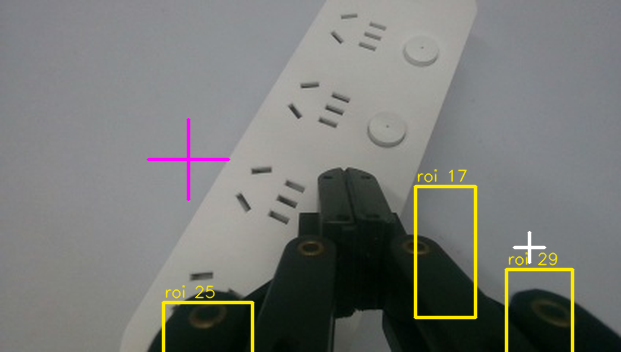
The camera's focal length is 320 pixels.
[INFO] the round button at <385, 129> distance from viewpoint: 12.1cm.
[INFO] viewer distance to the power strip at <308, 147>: 12.1cm.
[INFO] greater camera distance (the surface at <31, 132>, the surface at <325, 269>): The surface at <31, 132>.
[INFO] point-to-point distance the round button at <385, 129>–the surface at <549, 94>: 10.6cm.
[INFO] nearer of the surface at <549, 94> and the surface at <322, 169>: The surface at <322, 169>.
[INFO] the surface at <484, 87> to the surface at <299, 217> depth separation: 6.0cm.
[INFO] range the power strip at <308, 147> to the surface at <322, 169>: 1.1cm.
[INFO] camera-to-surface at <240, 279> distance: 10.4cm.
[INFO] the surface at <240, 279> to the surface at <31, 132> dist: 14.9cm.
